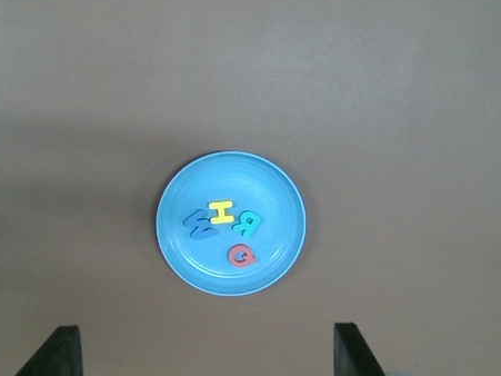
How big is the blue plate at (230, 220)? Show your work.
Actual size ≈ 19.5 cm
Opposite edges: (157, 223), (304, 223)
Size in the image = 304 - 157 = 147 px
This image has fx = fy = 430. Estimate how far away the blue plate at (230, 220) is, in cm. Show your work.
Distance from the camera = focal length · actual size / size in the image = 430 · 19.5 / 147 = 57.0 cm
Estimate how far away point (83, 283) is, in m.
0.598
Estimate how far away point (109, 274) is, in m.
0.597
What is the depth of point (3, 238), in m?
0.585
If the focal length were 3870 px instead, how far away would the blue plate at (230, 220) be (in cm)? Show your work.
Distance from the camera = focal length · actual size / size in the image = 3870 · 19.5 / 147 = 513.4 cm
